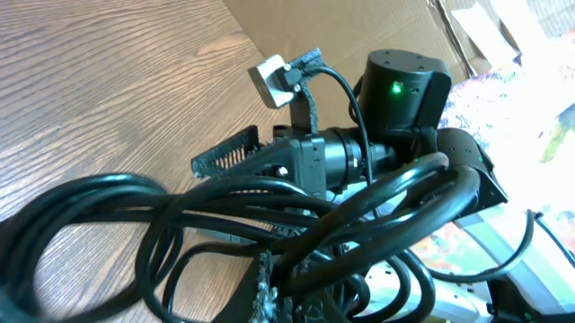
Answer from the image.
depth to the spot at (377, 52) (metres)	0.26
which farther the spot at (252, 50) vs the spot at (95, 134)	spot at (252, 50)
the spot at (451, 306) distance from lens (metres)	0.36
the spot at (328, 143) z distance from camera (metres)	0.26
the spot at (369, 26) depth from viewpoint (metres)	0.73
sensor-to-spot at (283, 39) distance (metres)	0.81
